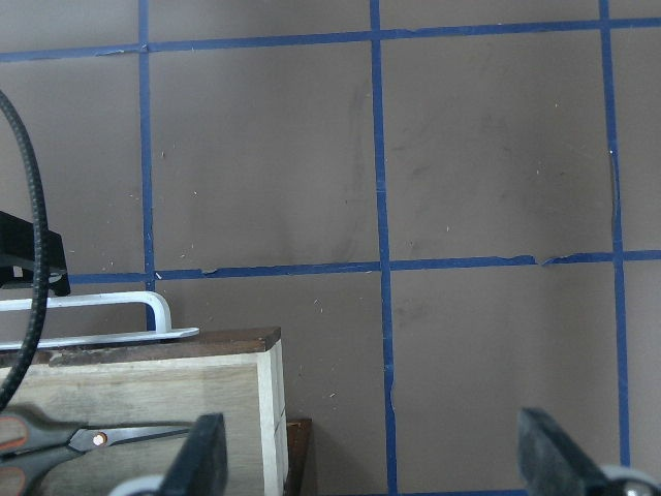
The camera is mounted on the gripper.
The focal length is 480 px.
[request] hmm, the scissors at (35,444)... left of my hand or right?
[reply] left
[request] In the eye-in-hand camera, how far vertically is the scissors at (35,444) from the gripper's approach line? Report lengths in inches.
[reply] down: 4.2 inches
